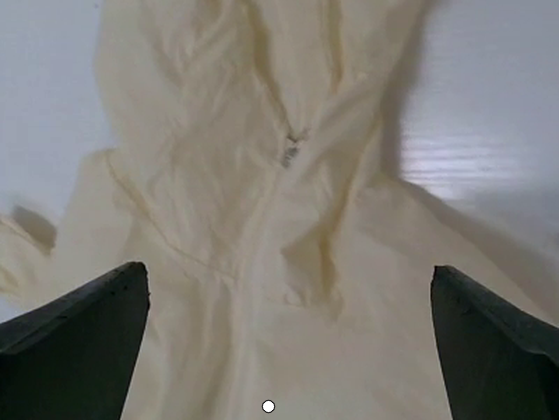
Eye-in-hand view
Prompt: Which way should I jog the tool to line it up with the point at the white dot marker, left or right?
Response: Left.

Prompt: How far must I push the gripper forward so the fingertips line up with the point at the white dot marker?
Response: 4.4cm.

